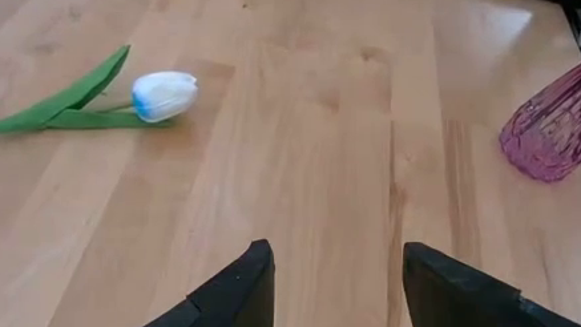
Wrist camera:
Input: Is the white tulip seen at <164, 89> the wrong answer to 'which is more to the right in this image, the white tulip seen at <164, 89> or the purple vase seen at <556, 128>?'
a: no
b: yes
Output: b
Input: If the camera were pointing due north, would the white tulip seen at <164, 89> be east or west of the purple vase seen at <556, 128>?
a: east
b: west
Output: b
